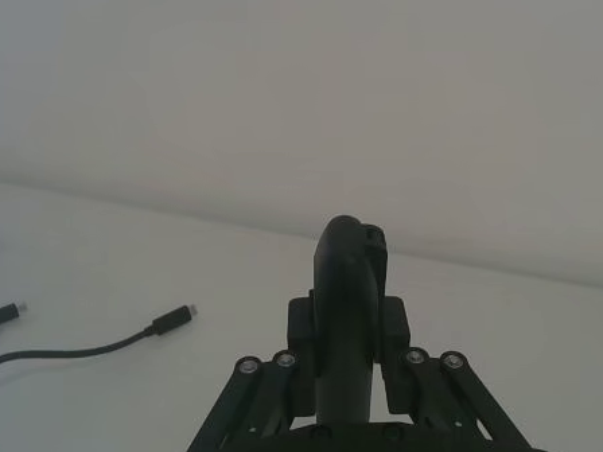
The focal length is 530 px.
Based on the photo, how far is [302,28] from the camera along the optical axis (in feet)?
1.512

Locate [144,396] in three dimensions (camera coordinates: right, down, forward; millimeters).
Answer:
(-94, 102, 326)

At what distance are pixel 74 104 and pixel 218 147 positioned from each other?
0.185 meters

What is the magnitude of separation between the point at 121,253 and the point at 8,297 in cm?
9.8

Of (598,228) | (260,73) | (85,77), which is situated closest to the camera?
(598,228)

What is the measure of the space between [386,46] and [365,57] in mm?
21

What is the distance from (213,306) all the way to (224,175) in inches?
7.64

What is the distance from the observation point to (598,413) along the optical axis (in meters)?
0.313

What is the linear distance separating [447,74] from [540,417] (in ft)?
0.884

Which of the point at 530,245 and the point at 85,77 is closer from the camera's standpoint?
the point at 530,245

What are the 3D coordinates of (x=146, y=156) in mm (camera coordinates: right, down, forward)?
(-173, -78, 595)

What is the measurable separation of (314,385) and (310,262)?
31.8cm

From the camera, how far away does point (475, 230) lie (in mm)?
484

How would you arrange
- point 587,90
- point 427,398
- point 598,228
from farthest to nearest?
point 598,228, point 587,90, point 427,398

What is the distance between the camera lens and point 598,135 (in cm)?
40.7

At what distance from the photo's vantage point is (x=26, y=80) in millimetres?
611

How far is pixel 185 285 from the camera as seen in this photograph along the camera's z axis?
1.444ft

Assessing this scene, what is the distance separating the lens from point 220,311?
40.1 cm

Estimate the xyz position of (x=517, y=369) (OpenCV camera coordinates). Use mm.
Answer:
(143, 95, 347)

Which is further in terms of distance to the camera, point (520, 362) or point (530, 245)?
point (530, 245)

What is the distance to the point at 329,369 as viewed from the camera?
0.519 feet

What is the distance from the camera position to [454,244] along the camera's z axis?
0.499m

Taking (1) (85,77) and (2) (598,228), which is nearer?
(2) (598,228)
